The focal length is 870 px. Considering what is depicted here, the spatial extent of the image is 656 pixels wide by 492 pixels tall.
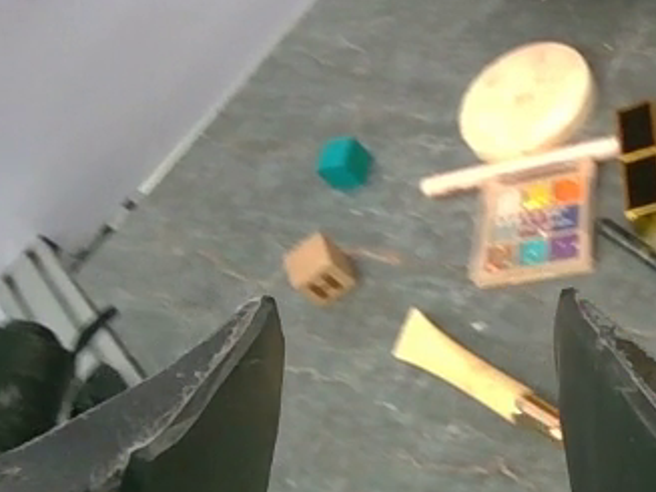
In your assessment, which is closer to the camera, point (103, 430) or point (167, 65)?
point (103, 430)

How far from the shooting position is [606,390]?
104 mm

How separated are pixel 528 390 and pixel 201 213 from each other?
13.64 inches

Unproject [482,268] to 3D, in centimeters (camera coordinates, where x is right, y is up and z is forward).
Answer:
(8.9, -1.2, 48.6)

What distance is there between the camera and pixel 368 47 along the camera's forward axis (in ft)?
2.23

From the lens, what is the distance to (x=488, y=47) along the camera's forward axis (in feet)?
1.95

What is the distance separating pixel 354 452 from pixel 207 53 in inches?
18.52

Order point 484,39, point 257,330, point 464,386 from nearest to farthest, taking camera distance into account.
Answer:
1. point 257,330
2. point 464,386
3. point 484,39

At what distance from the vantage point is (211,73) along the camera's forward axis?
0.83 m

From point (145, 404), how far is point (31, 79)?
714 millimetres

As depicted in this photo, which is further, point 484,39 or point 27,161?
point 27,161

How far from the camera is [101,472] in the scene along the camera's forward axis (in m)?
0.08

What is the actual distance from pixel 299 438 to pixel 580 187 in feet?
0.70

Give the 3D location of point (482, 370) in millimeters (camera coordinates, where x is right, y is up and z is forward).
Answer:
(80, -63, 438)

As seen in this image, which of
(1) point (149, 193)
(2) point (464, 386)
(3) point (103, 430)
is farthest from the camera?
(1) point (149, 193)

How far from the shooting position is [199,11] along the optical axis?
31.66 inches

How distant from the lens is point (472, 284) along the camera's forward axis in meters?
0.49

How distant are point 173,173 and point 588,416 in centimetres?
65.4

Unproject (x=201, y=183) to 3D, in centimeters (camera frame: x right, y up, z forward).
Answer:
(-9.9, 5.0, 71.2)

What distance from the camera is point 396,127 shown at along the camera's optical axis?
605 millimetres

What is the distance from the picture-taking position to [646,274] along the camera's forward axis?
0.43 metres

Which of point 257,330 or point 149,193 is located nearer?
point 257,330

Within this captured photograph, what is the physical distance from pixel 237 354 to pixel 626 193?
36.1 centimetres
